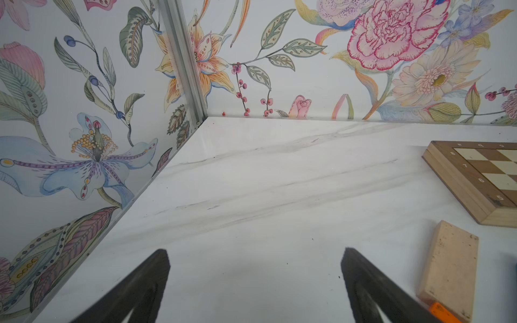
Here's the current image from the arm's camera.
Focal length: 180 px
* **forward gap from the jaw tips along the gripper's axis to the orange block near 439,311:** 1.6 cm.
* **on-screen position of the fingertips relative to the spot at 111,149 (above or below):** Below.
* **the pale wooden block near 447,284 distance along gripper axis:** 3.2 cm.
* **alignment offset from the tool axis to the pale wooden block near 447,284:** 16.9 cm to the right, 7.7 cm down.
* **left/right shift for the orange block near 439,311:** 14.8 cm to the right.
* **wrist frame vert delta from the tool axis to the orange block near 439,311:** 8.2 cm down.
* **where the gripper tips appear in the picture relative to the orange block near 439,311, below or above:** Above.
